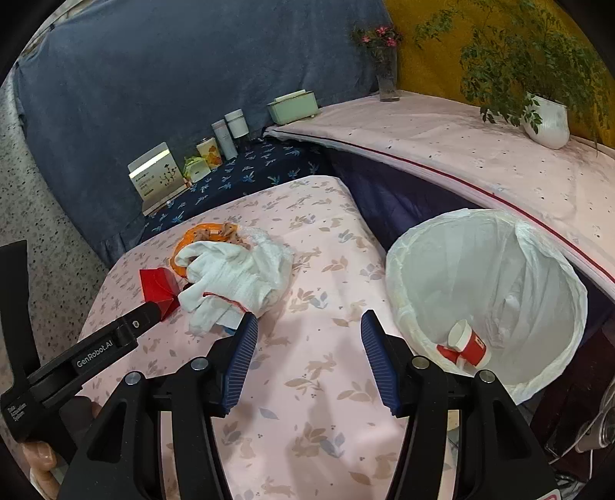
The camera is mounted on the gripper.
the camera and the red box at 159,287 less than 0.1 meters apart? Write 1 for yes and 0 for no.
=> 0
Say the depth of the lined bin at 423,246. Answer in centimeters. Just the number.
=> 28.9
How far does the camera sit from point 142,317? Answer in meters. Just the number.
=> 0.139
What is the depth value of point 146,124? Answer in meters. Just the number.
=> 0.713
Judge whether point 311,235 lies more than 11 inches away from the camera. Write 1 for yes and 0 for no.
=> 1
